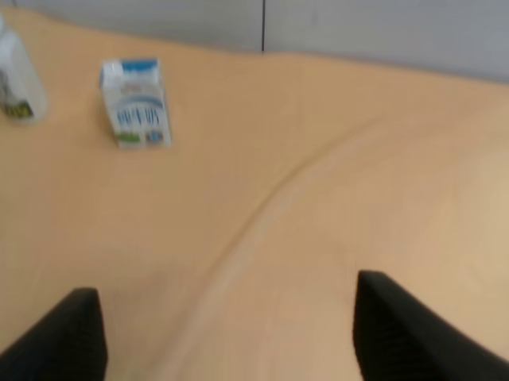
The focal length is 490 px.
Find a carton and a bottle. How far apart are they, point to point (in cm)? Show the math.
Carton: at (136, 104), depth ≈ 53.0 cm
Bottle: at (14, 79), depth ≈ 55.5 cm
Offset in the image plane ≈ 14.6 cm
Depth offset = 55.5 - 53.0 = 2.5 cm
Straight-line distance = √(offset in the image plane² + depth offset²) = √(14.6² + 2.5²) = 14.8 cm
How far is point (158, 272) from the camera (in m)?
0.49
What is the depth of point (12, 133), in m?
0.60
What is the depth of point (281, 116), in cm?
62.8
